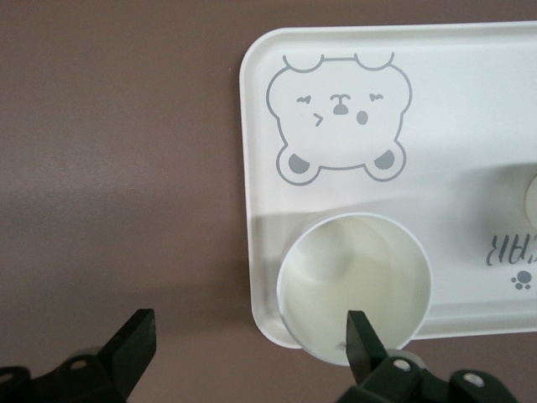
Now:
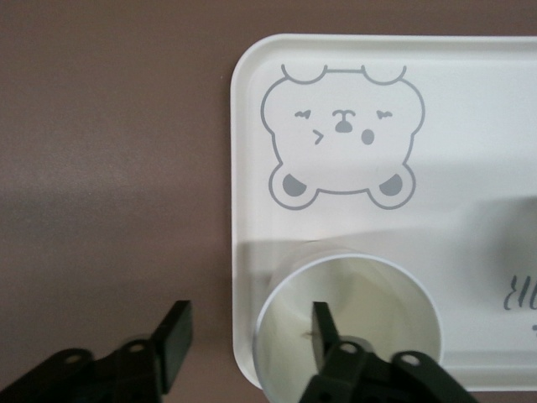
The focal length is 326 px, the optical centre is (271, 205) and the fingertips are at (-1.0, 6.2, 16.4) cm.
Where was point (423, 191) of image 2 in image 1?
[413, 163]
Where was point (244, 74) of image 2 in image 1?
[250, 65]
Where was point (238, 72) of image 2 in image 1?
[246, 64]
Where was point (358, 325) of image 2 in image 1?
[360, 284]
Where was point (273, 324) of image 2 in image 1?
[287, 285]
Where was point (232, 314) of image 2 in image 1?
[249, 280]
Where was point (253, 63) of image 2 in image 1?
[258, 55]
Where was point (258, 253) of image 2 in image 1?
[269, 225]
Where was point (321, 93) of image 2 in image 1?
[320, 80]
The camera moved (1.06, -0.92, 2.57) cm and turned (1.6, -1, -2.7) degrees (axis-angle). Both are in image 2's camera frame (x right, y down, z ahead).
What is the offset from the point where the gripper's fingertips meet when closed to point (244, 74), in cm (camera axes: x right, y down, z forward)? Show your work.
Same point in image 1: (250, 65)
Lens distortion: small
With the camera's turn undone = (250, 65) rotated by (-1.6, 1, 2.7) degrees = (262, 75)
Parallax in x = 262 − 244 = 18 px
Pixels from centre = 262 − 271 = -9 px
Depth = (focal length × move right − pixels from centre × move ahead) ÷ parallax = (326 × 1.06 − (-9) × 2.57) ÷ 18 = (345.56 − (-23.13)) ÷ 18 = 368.69 ÷ 18 = 20.5 cm
Right of the camera = (x − centre x) × depth ÷ focal length = (244 − 271) × 20.5 ÷ 326 = -1.7 cm
Down from the camera = (y − centre y) × depth ÷ focal length = (74 − 205) × 20.5 ÷ 326 = -8.2 cm
Offset = (right, down, depth) − fingertips = (-1.7, -8.2, 20.5) − (-1.0, 6.2, 16.4) = (-0.7, -14.4, 4.1) cm
Between the fingers? no
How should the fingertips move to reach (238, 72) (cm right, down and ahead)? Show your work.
Same point in image 1: (246, 64)
Lens distortion: small
With the camera's turn undone = (246, 64) rotated by (-1.6, 1, 2.7) degrees = (258, 74)
Parallax in x = 258 − 238 = 20 px
Pixels from centre = 258 − 271 = -13 px
Depth = (focal length × move right − pixels from centre × move ahead) ÷ parallax = (326 × 1.06 − (-13) × 2.57) ÷ 20 = (345.56 − (-33.41)) ÷ 20 = 378.97 ÷ 20 = 18.9 cm
Right of the camera = (x − centre x) × depth ÷ focal length = (238 − 271) × 18.9 ÷ 326 = -1.9 cm
Down from the camera = (y − centre y) × depth ÷ focal length = (72 − 205) × 18.9 ÷ 326 = -7.7 cm
Offset = (right, down, depth) − fingertips = (-1.9, -7.7, 18.9) − (-1.0, 6.2, 16.4) = (-0.9, -13.9, 2.5) cm
Between the fingers? no
